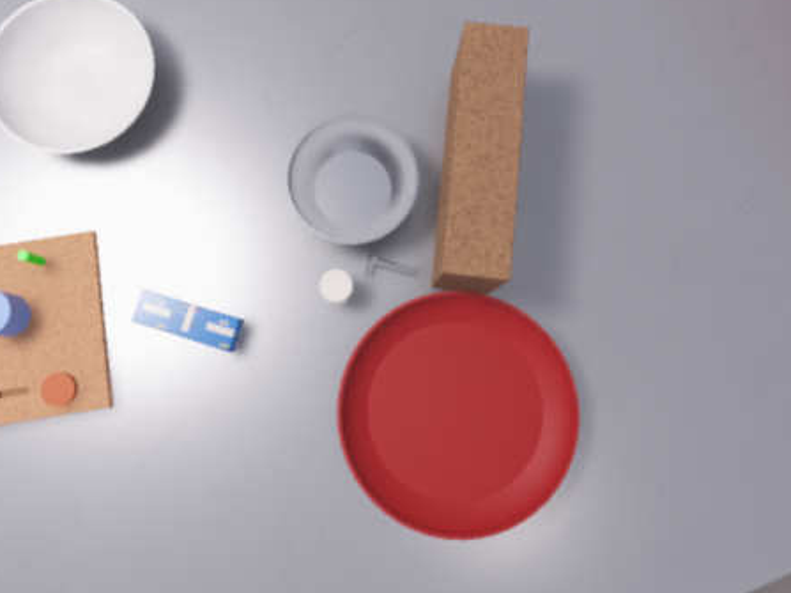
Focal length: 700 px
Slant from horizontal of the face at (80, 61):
1 deg
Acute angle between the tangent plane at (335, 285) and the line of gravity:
90 deg
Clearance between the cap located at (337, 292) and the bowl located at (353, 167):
2 cm
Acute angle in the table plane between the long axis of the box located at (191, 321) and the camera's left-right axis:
17 deg
